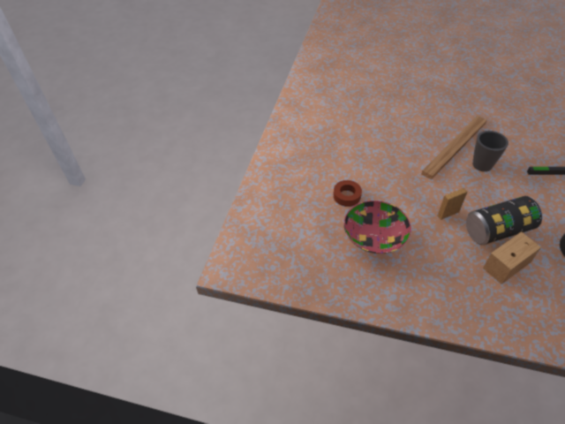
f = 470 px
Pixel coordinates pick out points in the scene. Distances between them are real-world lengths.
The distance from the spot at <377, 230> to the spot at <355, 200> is 7.9 cm.
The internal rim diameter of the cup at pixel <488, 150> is 5.4 cm.
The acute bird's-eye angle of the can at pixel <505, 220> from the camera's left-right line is 19 deg.
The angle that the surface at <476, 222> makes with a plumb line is 1 deg.
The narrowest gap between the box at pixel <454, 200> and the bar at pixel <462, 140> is 8.7 cm.
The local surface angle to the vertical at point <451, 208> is 0 deg.
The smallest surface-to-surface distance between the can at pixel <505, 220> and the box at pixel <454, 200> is 3.1 cm.
